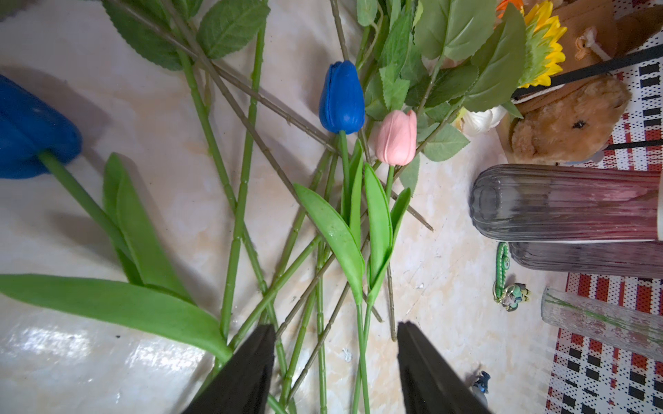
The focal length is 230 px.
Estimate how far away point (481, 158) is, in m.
0.356
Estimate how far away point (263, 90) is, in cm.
17.0
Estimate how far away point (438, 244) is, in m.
0.300
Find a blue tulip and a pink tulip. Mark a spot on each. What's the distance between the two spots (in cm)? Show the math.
Blue tulip: pixel (342, 97), depth ≈ 15.6 cm
Pink tulip: pixel (397, 138), depth ≈ 18.6 cm
Gap across the image ≈ 4.9 cm
Depth gap = 18.6 - 15.6 = 3.0 cm
Distance = √(gap across the image² + depth gap²) = √(4.9² + 3.0²) = 5.7 cm
